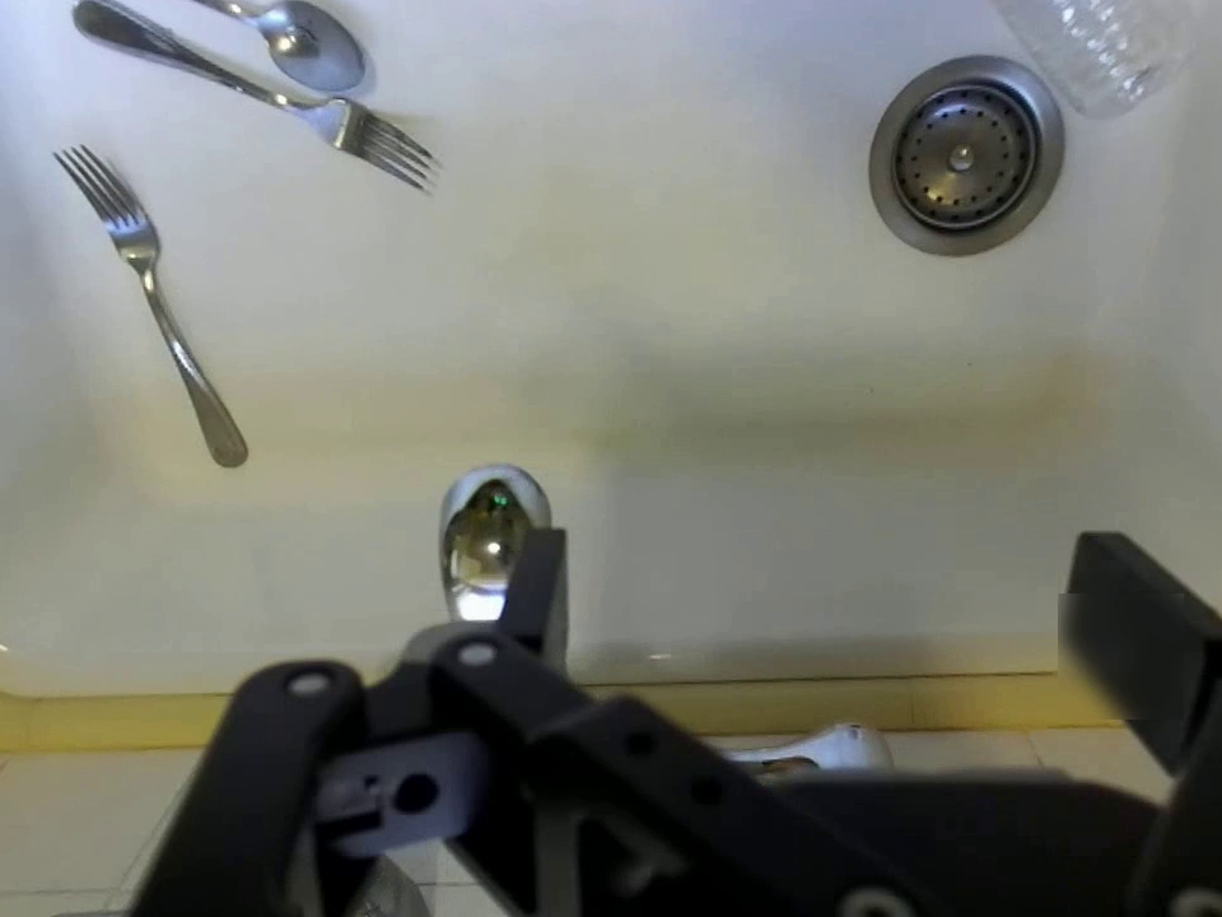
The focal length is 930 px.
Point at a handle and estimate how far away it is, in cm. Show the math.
Pixel: (225, 443)
Opposite edges: (141, 275), (236, 465)
Size in pixels = sqrt((236 - 141)**2 + (465 - 275)**2) = 212 px
Actual size ~ 13.4 cm
Depth = focal length * actual size / size in pixels = 930 * 13.4 / 212 = 58.8 cm
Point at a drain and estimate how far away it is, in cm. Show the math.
Pixel: (966, 154)
Opposite edges: (966, 57), (966, 254)
Size in pixels = 254 - 57 = 197 px
Actual size ~ 11.1 cm
Depth = focal length * actual size / size in pixels = 930 * 11.1 / 197 = 52.4 cm
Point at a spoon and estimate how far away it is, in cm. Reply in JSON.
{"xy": [316, 52], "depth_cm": 51.4}
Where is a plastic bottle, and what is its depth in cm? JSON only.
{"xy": [1108, 46], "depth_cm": 48.6}
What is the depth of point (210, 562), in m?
0.60
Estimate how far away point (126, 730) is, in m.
0.51
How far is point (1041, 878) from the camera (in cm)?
8.2
